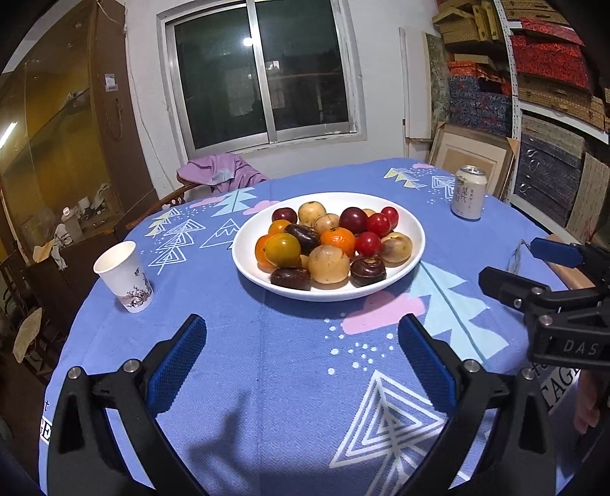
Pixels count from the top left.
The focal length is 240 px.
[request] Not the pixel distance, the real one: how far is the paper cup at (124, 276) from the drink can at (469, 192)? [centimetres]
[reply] 53.9 centimetres
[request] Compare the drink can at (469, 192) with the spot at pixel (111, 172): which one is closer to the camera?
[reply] The drink can at (469, 192).
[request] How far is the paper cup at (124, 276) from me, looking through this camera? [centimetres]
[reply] About 23.5 centimetres.
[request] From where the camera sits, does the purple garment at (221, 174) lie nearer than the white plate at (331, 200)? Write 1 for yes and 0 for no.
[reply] 0
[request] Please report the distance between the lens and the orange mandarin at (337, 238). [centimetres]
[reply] 27.4 centimetres.
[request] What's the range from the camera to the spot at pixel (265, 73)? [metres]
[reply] 1.109 metres.
